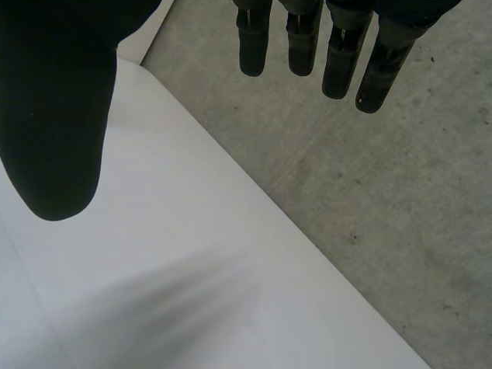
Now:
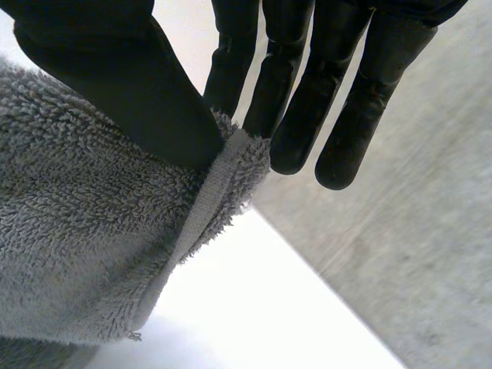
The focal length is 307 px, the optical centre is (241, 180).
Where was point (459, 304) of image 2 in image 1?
[376, 210]
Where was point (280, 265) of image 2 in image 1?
[232, 182]
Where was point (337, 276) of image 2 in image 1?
[282, 194]
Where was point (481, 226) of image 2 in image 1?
[400, 146]
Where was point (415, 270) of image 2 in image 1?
[346, 185]
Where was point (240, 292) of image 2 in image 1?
[193, 196]
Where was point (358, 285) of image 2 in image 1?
[300, 200]
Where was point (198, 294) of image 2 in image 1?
[154, 193]
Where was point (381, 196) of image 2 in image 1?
[323, 122]
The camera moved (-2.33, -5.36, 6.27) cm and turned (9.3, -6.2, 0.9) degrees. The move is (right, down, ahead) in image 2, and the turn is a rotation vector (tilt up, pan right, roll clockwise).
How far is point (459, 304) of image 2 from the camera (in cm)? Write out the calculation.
Match in image 1: (376, 210)
Lens distortion: small
Corrected for the turn = (376, 210) rotated by (-9.3, 6.2, -0.9) degrees = (424, 262)
Shift in y = 262 - 304 = -42 px
Pixels from centre = 262 - 180 = 82 px
Depth = (focal length × move down - pixels from centre × move ahead) / shift = (307 × (-5.36) - 82 × 6.27) / (-42) = (-1645.52 - 514.14) / (-42) = -2159.66 / (-42) = 51.4 cm
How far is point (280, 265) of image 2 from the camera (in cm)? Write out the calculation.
Match in image 1: (232, 182)
Lens distortion: small
Corrected for the turn = (232, 182) rotated by (-9.3, 6.2, -0.9) degrees = (266, 232)
Shift in y = 232 - 265 = -33 px
Pixels from centre = 232 - 180 = 52 px
Depth = (focal length × move down - pixels from centre × move ahead) / shift = (307 × (-5.36) - 52 × 6.27) / (-33) = (-1645.52 - 326.04) / (-33) = -1971.56 / (-33) = 59.7 cm
